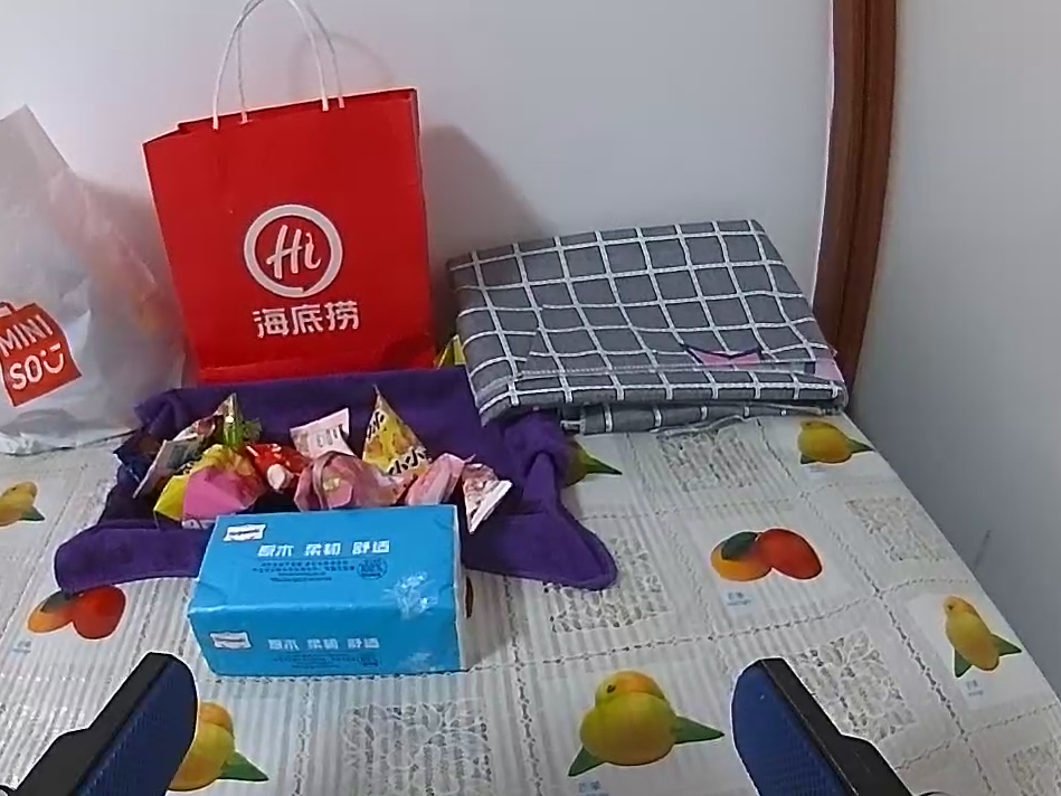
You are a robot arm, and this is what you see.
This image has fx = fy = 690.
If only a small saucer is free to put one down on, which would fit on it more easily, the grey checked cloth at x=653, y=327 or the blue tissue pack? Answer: The blue tissue pack.
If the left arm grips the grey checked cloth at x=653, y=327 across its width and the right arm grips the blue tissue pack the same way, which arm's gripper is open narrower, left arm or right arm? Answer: Right arm.
